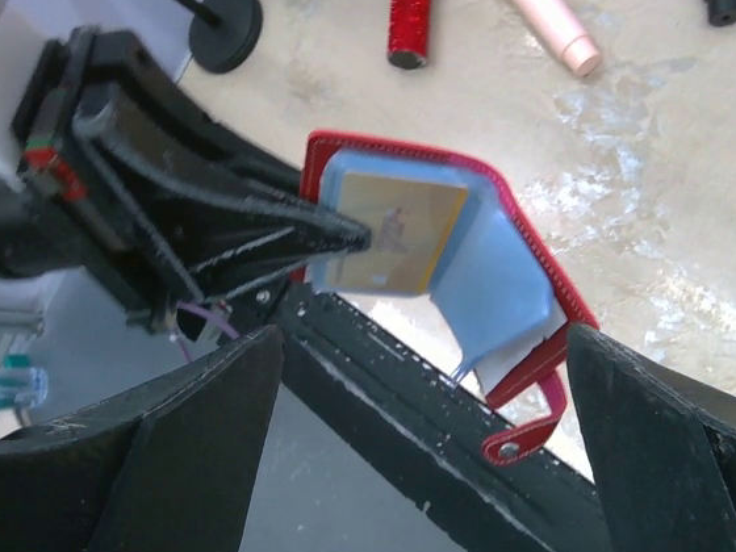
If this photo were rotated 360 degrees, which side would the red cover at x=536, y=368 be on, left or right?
Right
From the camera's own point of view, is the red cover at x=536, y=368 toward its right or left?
Right
